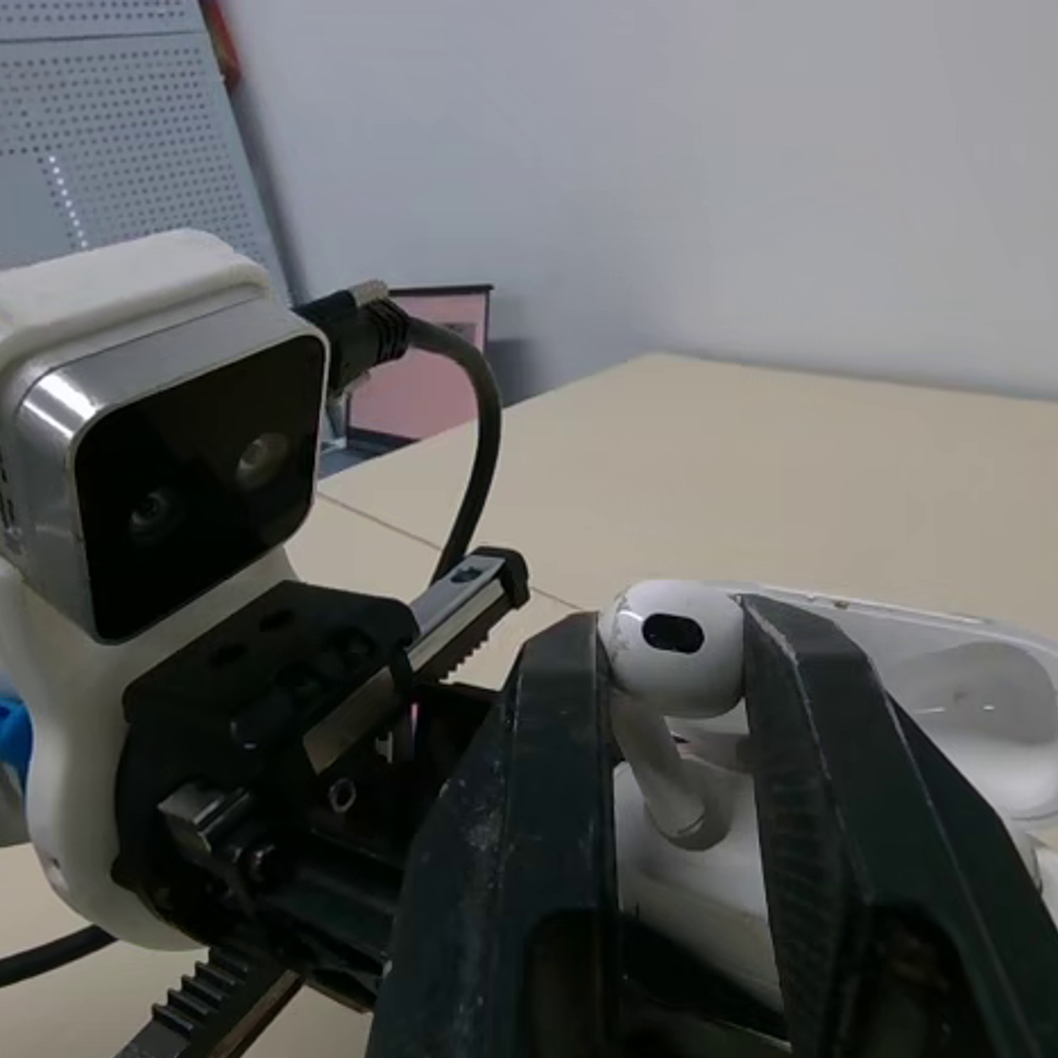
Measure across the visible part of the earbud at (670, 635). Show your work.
Actual span ≈ 1.5 cm
Edges: (670, 581), (670, 714)
Apparent span = 714 - 581 = 133 px
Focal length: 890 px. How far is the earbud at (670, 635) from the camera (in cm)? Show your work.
Depth = focal length * actual span / apparent span = 890 * 1.5 / 133 = 10.0 cm
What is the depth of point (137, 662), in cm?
12.9
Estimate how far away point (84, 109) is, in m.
1.11
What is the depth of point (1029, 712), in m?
0.09
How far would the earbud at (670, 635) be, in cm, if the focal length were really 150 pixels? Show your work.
Depth = focal length * actual span / apparent span = 150 * 1.5 / 133 = 1.7 cm
